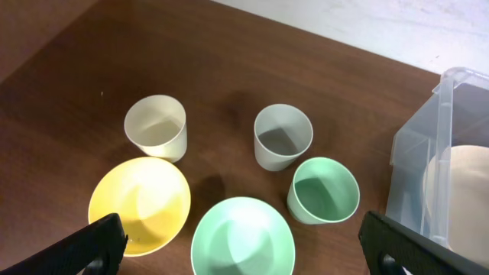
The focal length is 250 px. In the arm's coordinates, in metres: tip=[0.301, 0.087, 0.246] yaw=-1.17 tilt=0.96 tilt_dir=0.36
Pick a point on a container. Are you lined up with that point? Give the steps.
Container: at (448, 123)
Spot straight below the gripper: (231, 260)
Error right in the picture ≈ 0.225 m
Error up in the picture ≈ 0.127 m
Picture right, in the arm's axes = (cos(yaw), sin(yaw)) = (cos(-1.17), sin(-1.17)) = (0.390, -0.921)
Picture up, in the arm's axes = (-sin(yaw), cos(yaw)) = (0.921, 0.390)
Move = error right × picture right + error up × picture up = 0.225 × (0.390, -0.921) + 0.127 × (0.921, 0.390) = (0.205, -0.158) m
Target = tip + move = (0.301, 0.087) + (0.205, -0.158) = (0.506, -0.071) m
Distance to move = √(0.205² + (-0.158)²) = 0.259 m
Lined up (within 0.02 m)? 0.259 ≥ 0.02, so no
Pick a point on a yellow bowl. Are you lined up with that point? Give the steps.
Yellow bowl: at (141, 192)
Spot straight below the gripper: (231, 260)
Error right in the picture ≈ -0.130 m
Error up in the picture ≈ 0.087 m
Picture right, in the arm's axes = (cos(yaw), sin(yaw)) = (cos(-1.17), sin(-1.17)) = (0.390, -0.921)
Picture up, in the arm's axes = (-sin(yaw), cos(yaw)) = (0.921, 0.390)
Move = error right × picture right + error up × picture up = -0.130 × (0.390, -0.921) + 0.087 × (0.921, 0.390) = (0.029, 0.154) m
Target = tip + move = (0.301, 0.087) + (0.029, 0.154) = (0.330, 0.241) m
Distance to move = √(0.029² + 0.154²) = 0.157 m
Lined up (within 0.02 m)? 0.157 ≥ 0.02, so no
